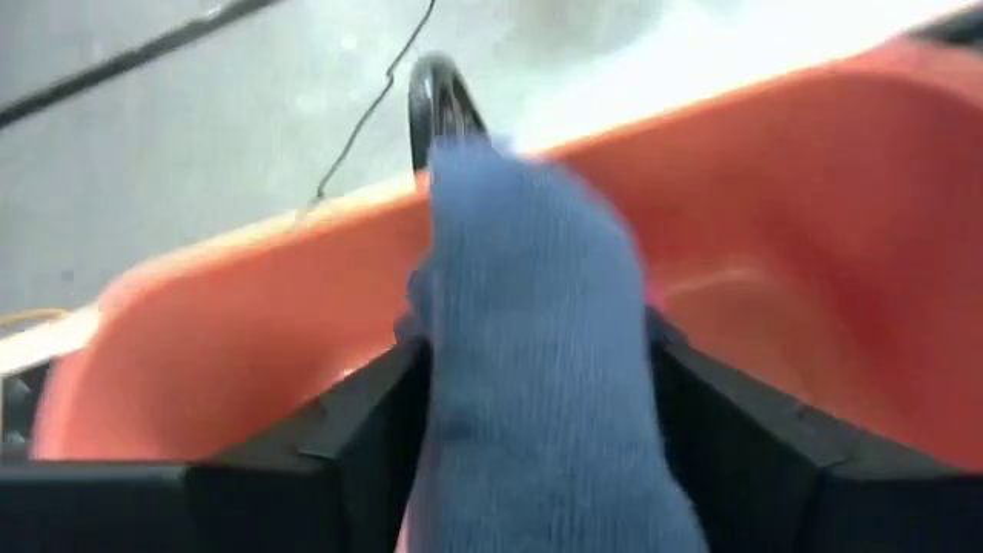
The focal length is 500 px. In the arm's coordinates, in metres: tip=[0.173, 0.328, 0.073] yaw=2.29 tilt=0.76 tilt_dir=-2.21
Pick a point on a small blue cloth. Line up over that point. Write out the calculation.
Small blue cloth: at (530, 354)
Where the gripper would land: (541, 368)
Offset right in the image: about 0.001 m
Offset up in the image: about -0.005 m (measured parallel to the ground, though from here the point appears above the landing spot)
Image right, in the arm's axes = (cos(yaw), sin(yaw)) = (cos(2.29), sin(2.29)) = (-0.659, 0.752)
Image up, in the arm's axes = (-sin(yaw), cos(yaw)) = (-0.752, -0.659)
Move = offset right * image right + offset up * image up = 0.001 * (-0.659, 0.752) + (-0.005) * (-0.752, -0.659) = (0.003, 0.004) m
Goal = tip + move = (0.173, 0.328) + (0.003, 0.004) = (0.176, 0.332) m
Length of the move = sqrt(0.003^2 + 0.004^2) = 0.005 m
Already lined up (within 0.02 m)? 0.005 < 0.02, so yes
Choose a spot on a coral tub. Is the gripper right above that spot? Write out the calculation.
Coral tub: at (799, 231)
Where the gripper would land: (541, 368)
Offset right in the image: about 0.067 m
Offset up in the image: about 0.037 m
Image right, in the arm's axes = (cos(yaw), sin(yaw)) = (cos(2.29), sin(2.29)) = (-0.659, 0.752)
Image up, in the arm's axes = (-sin(yaw), cos(yaw)) = (-0.752, -0.659)
Move = offset right * image right + offset up * image up = 0.067 * (-0.659, 0.752) + 0.037 * (-0.752, -0.659) = (-0.072, 0.026) m
Goal = tip + move = (0.173, 0.328) + (-0.072, 0.026) = (0.101, 0.354) m
Length of the move = sqrt((-0.072)^2 + 0.026^2) = 0.077 m
Lined up (within 0.02 m)? 0.077 >= 0.02, so no
